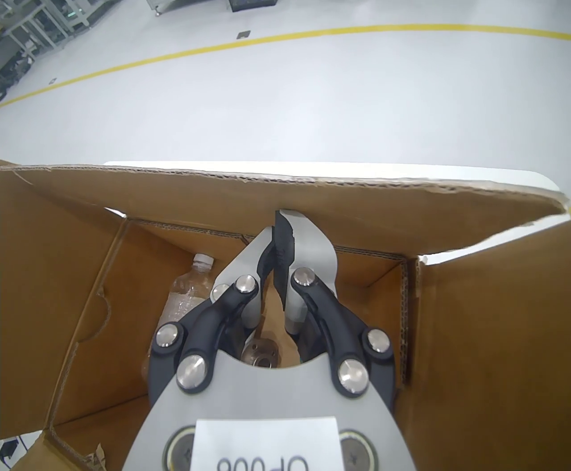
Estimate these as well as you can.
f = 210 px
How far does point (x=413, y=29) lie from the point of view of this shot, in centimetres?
141.1
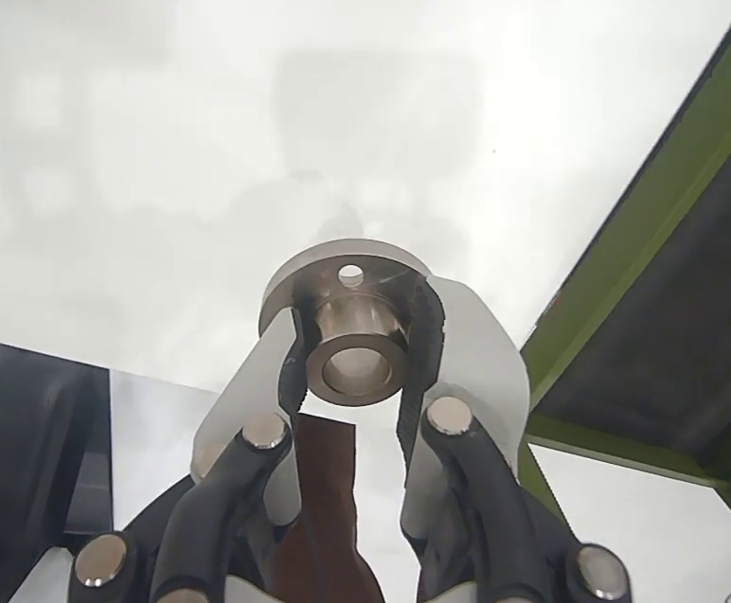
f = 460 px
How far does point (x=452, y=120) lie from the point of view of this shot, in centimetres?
16.3
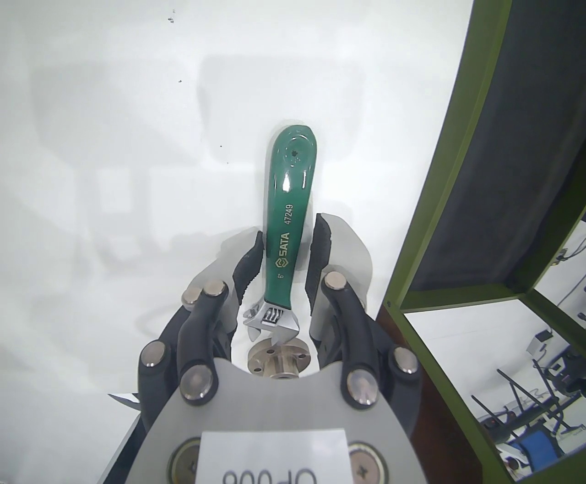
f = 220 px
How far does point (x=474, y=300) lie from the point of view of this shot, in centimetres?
45.0
